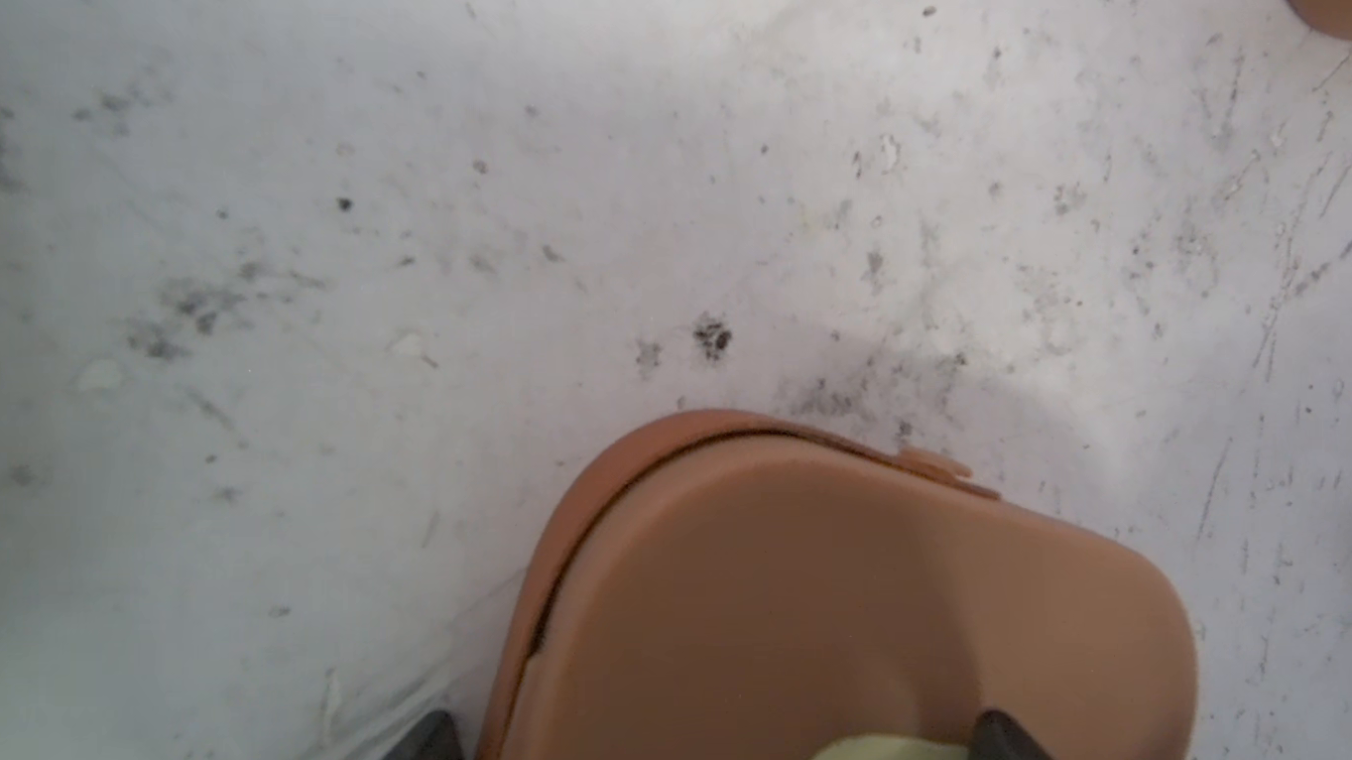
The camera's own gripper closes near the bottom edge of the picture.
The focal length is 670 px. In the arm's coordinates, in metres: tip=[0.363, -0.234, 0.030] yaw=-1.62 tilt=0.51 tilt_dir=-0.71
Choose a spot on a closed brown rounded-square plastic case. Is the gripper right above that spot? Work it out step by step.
Closed brown rounded-square plastic case: pixel (816, 660)
Where the gripper would land: (724, 752)
Gap right in the picture ≈ 0.009 m
Gap up in the picture ≈ 0.017 m
Picture right, in the arm's axes = (cos(yaw), sin(yaw)) = (cos(-1.62), sin(-1.62)) = (-0.049, -0.999)
Picture up, in the arm's axes = (-sin(yaw), cos(yaw)) = (0.999, -0.049)
Move = gap right × picture right + gap up × picture up = 0.009 × (-0.049, -0.999) + 0.017 × (0.999, -0.049) = (0.017, -0.010) m
Target = tip + move = (0.363, -0.234) + (0.017, -0.010) = (0.380, -0.244) m
Length of the move = √(0.017² + (-0.010)²) = 0.01972 m
Lined up (within 0.02 m)? 0.01972 < 0.02, so yes
